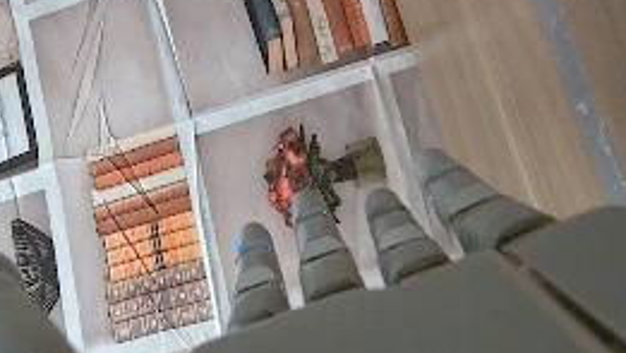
Measured in 3D, the distance from the point at (185, 58) to the point at (154, 150) is 0.09 m.
Measured in 3D, the distance from the point at (243, 150) to the point at (63, 123) is 0.20 m.
Measured in 3D, the distance from the point at (176, 339) to the point at (200, 109) is 0.21 m.
The distance from the camera to the point at (416, 39) is 0.50 m.
Relative to the camera, the point at (243, 150) sits at a depth of 0.53 m.
